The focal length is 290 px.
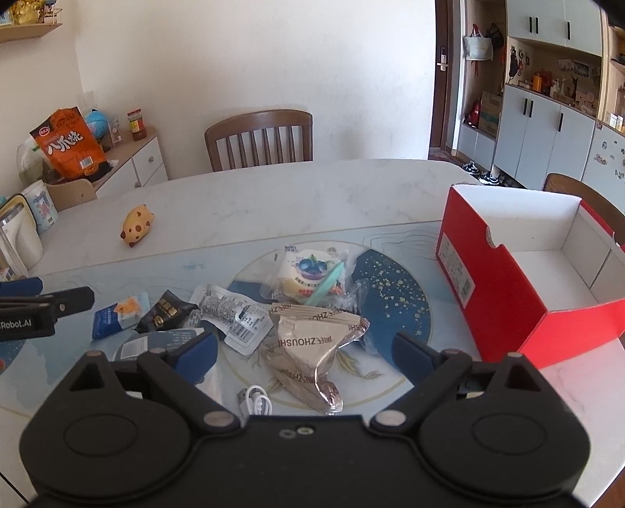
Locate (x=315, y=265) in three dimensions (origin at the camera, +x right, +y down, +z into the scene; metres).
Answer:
(0.010, -0.001, 0.323)

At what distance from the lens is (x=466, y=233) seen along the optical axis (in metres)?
0.29

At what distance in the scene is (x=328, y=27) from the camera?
89.5 cm

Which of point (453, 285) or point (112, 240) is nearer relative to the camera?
point (453, 285)

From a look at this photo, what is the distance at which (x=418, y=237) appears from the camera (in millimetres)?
419

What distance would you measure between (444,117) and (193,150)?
9.205 feet

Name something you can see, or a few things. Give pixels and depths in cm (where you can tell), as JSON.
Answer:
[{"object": "blueberry cake pack", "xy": [309, 270], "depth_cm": 32.0}, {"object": "red box", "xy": [488, 305], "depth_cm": 24.6}, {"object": "tan foil pack", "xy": [313, 344], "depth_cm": 23.6}, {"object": "coiled white cable", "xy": [254, 403]}, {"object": "white barcoded sachet", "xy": [231, 317], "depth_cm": 29.6}, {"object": "blue placemat", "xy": [391, 297], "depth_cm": 33.1}]

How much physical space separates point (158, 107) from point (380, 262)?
3.961ft

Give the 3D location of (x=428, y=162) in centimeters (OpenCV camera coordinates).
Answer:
(30.8, -26.3, 65.3)

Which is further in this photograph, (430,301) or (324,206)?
(324,206)

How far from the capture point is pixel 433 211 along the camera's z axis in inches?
18.67

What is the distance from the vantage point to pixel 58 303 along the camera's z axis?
0.16 meters

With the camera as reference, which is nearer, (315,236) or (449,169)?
(315,236)

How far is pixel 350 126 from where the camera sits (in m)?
1.21

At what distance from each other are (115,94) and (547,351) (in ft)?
5.15

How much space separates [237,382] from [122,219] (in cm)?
47.3

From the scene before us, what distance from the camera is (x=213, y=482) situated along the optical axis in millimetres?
38

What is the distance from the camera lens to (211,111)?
3.553 ft
